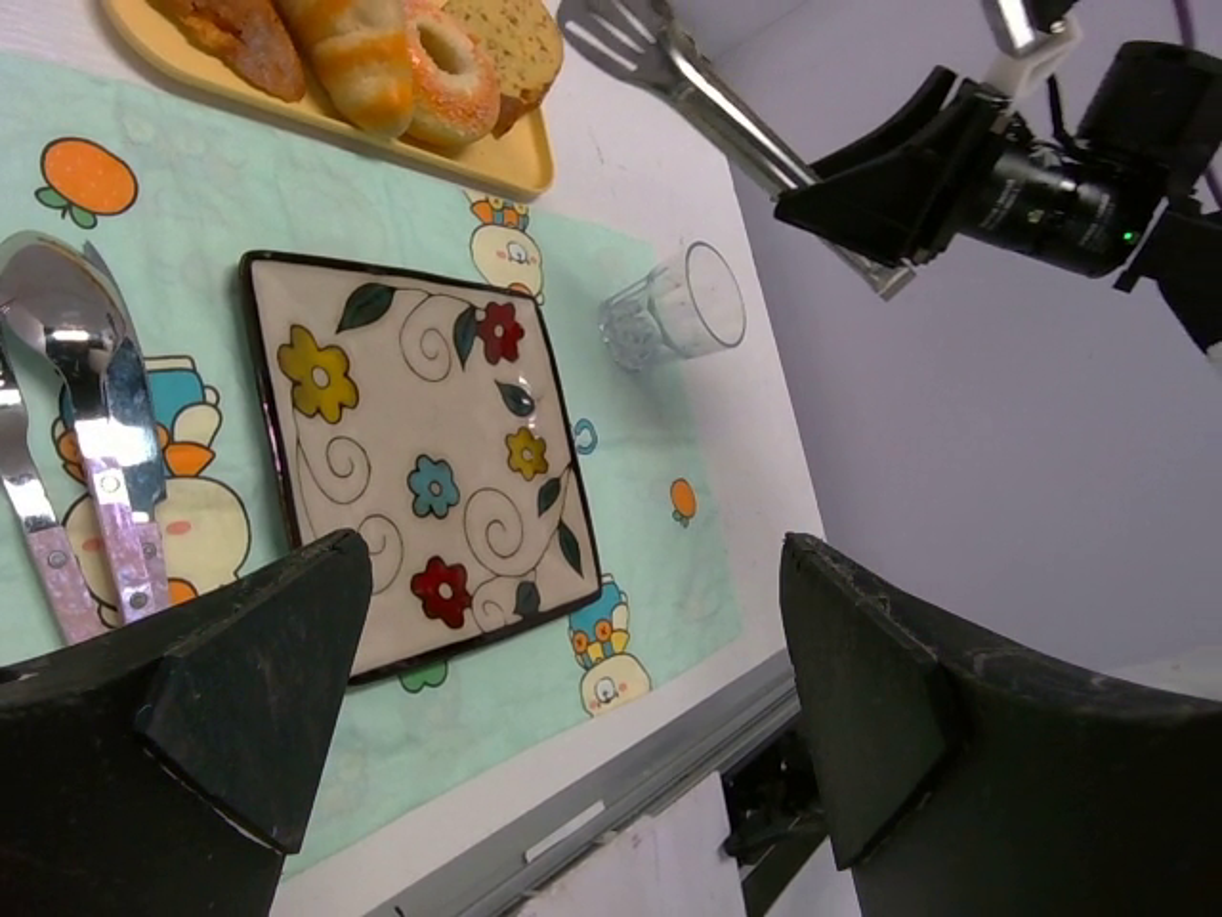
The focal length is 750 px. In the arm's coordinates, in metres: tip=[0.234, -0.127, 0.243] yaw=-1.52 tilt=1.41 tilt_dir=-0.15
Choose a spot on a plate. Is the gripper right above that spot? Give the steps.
Plate: pixel (413, 400)
Spot straight below the gripper: (114, 668)
Error right in the image ≈ 0.110 m
Error up in the image ≈ 0.160 m
Image right, in the arm's axes = (cos(yaw), sin(yaw)) = (cos(-1.52), sin(-1.52)) = (0.051, -0.999)
Image up, in the arm's axes = (-sin(yaw), cos(yaw)) = (0.999, 0.051)
Move = error right × image right + error up × image up = 0.110 × (0.051, -0.999) + 0.160 × (0.999, 0.051) = (0.165, -0.102) m
New position = tip + move = (0.234, -0.127) + (0.165, -0.102) = (0.399, -0.229) m
Length of the move = √(0.165² + (-0.102)²) = 0.194 m
Lined up (within 0.02 m)? 0.194 ≥ 0.02, so no
